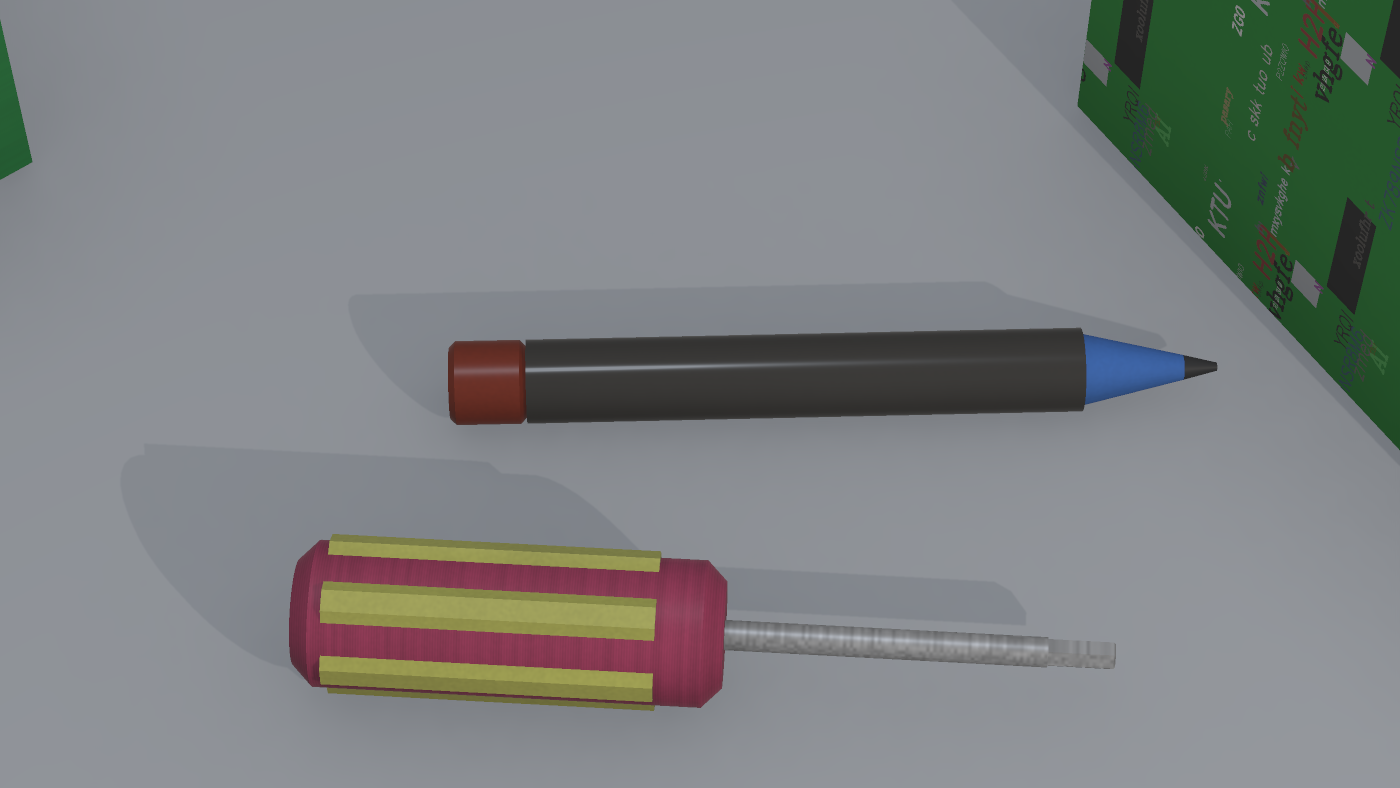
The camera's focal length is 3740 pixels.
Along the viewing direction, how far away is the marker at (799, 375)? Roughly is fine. 584 mm
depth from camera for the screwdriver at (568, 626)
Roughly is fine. 545 mm
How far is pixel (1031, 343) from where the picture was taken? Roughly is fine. 586 mm
